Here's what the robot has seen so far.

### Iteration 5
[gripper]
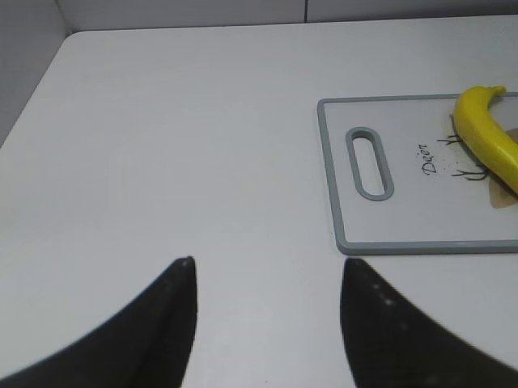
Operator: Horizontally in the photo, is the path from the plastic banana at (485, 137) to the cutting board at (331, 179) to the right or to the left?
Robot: left
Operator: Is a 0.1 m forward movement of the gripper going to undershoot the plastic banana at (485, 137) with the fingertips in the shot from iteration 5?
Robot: Yes.

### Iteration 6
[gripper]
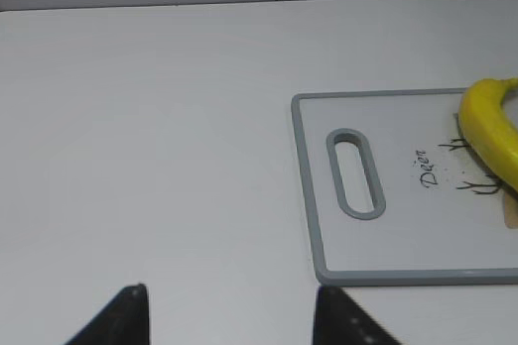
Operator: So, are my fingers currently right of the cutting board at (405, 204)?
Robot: No.
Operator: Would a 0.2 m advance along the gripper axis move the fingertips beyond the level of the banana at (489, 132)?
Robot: No.
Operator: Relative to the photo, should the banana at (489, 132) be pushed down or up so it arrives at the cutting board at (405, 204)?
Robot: down
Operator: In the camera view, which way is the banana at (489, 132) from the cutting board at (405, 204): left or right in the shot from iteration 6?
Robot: right
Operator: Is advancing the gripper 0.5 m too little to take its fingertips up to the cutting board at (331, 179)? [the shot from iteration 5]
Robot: No.
